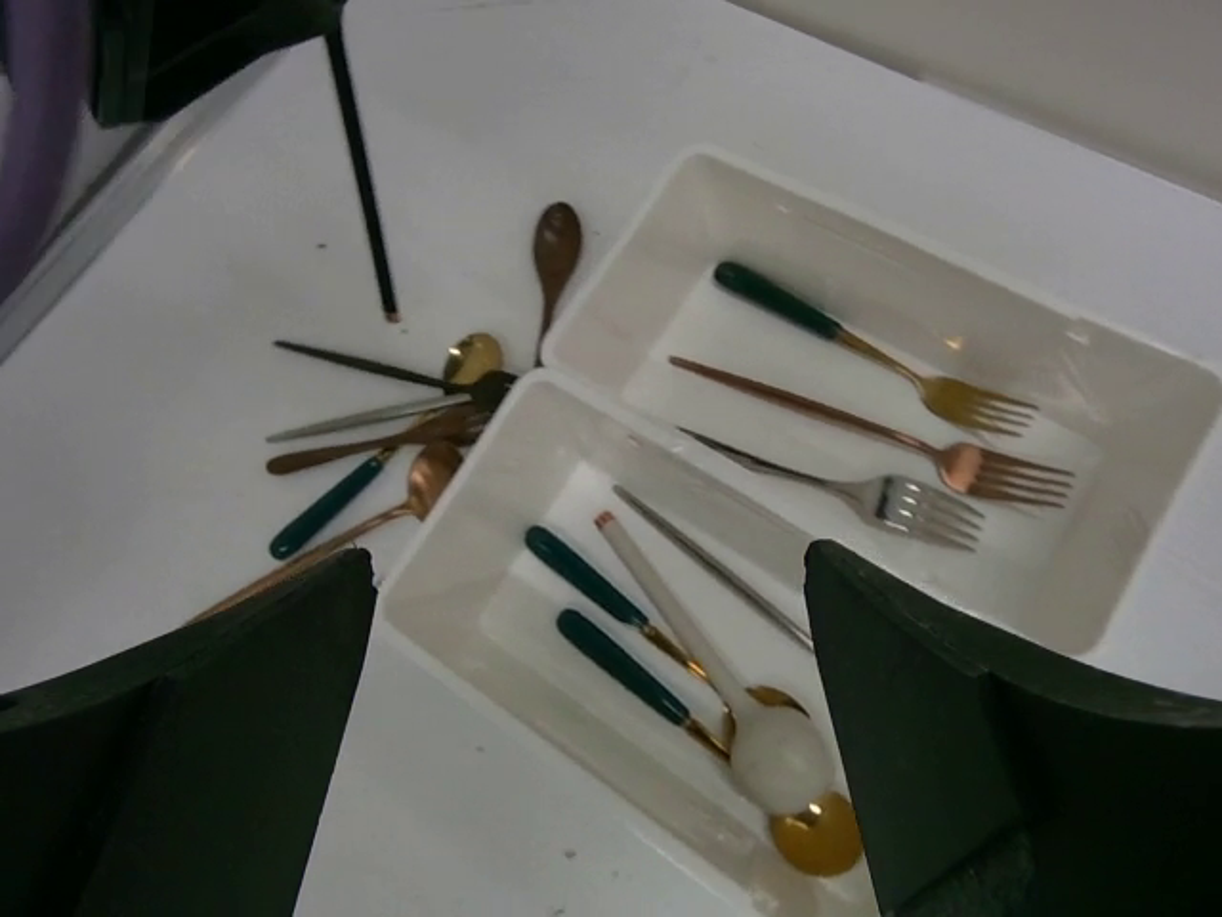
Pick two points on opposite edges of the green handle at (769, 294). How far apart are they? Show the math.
Actual size ≈ 8.0 cm
Endpoints: (716, 268), (838, 329)
Size in pixels = √((838 - 716)² + (329 - 268)²) = 136 px
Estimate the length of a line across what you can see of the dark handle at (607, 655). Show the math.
Actual size ≈ 8.4 cm
Endpoints: (560, 616), (687, 721)
Size in pixels = √((687 - 560)² + (721 - 616)²) = 165 px
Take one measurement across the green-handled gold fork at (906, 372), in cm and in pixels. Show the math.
Actual size ≈ 18.6 cm
Endpoints: (714, 280), (1022, 428)
Size in pixels = √((1022 - 714)² + (428 - 280)²) = 342 px
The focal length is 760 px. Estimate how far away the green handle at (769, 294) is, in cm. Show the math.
Distance = focal length · actual size / size in pixels = 760 · 8.0 / 136 = 44.7 cm
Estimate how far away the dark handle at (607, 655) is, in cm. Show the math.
Distance = focal length · actual size / size in pixels = 760 · 8.4 / 165 = 38.7 cm
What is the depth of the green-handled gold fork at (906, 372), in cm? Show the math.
Distance = focal length · actual size / size in pixels = 760 · 18.6 / 342 = 41.3 cm
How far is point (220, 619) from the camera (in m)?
0.105
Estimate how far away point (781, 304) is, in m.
0.430
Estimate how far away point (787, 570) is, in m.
0.382
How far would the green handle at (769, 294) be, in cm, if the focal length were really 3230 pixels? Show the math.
Distance = focal length · actual size / size in pixels = 3230 · 8.0 / 136 = 190.0 cm
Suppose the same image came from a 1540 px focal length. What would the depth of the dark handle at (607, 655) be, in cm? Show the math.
Distance = focal length · actual size / size in pixels = 1540 · 8.4 / 165 = 78.4 cm
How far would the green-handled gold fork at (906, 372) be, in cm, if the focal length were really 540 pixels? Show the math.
Distance = focal length · actual size / size in pixels = 540 · 18.6 / 342 = 29.4 cm
